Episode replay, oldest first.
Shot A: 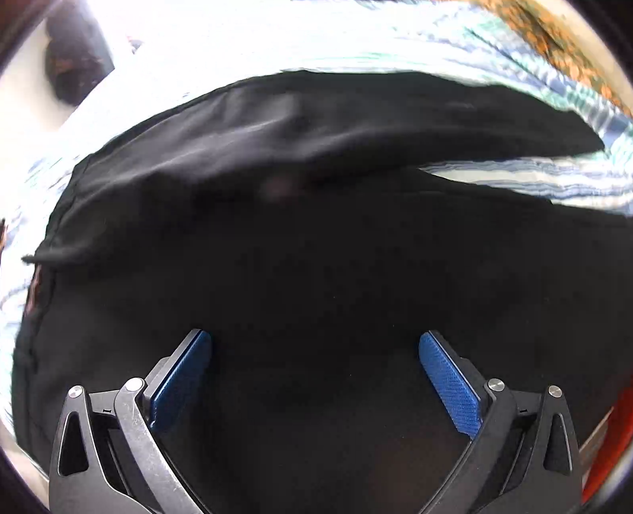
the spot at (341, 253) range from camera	4.9 inches
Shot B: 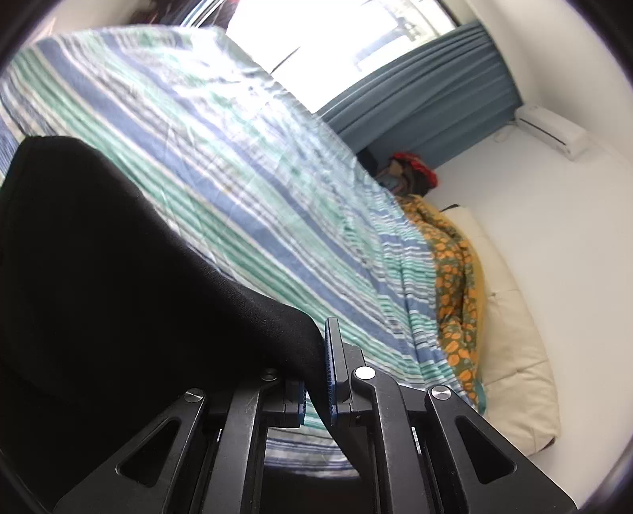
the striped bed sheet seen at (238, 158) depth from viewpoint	20.1 inches
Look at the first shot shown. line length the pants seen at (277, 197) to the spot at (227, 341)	3.3 inches
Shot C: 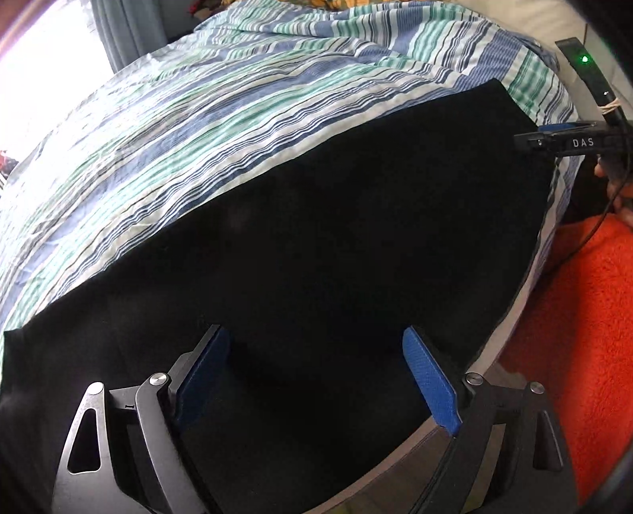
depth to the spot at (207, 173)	7.1 inches
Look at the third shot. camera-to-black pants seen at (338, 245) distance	5.5 inches
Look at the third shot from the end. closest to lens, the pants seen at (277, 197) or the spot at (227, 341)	The spot at (227, 341)
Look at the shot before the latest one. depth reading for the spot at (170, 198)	12.4 inches
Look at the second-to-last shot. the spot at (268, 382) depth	2.9 inches
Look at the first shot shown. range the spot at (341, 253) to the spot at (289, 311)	1.5 inches
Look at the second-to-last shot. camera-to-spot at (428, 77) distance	63.8 inches
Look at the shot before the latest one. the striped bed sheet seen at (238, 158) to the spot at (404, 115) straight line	78.0 inches
